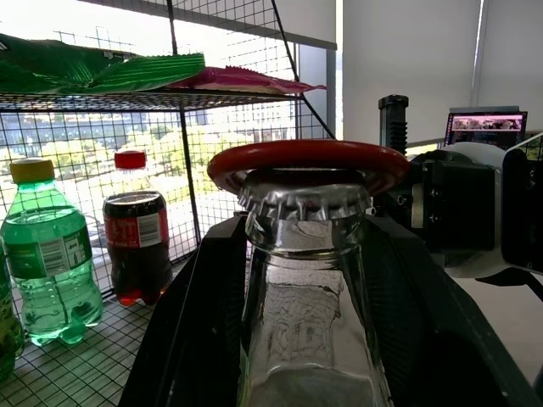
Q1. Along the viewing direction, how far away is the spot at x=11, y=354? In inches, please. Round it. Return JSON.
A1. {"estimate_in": 10}

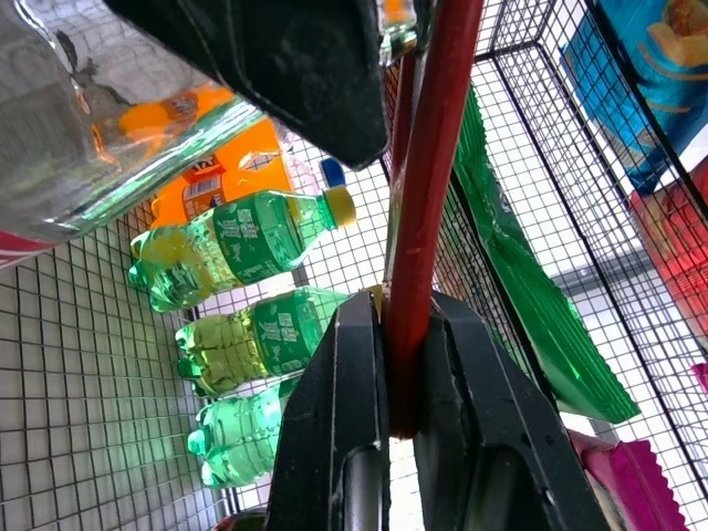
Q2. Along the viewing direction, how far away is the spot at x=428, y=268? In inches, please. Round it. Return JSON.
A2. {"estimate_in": 3}

